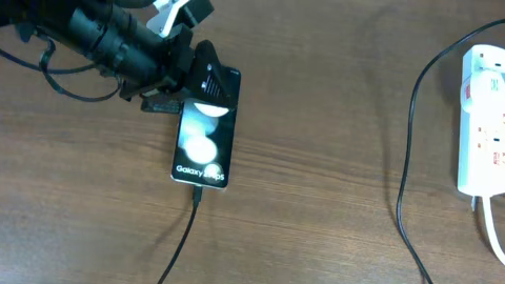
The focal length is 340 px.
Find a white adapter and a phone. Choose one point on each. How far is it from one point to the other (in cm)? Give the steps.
White adapter: pixel (490, 99), depth ≈ 41.7 cm
Phone: pixel (203, 147), depth ≈ 43.9 cm
Offset across the image ≈ 36.2 cm
Depth offset = 43.9 - 41.7 = 2.2 cm
Distance = √(offset across the image² + depth offset²) = √(36.2² + 2.2²) = 36.3 cm
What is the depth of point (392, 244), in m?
0.43
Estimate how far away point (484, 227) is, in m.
0.44
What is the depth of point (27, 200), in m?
0.42
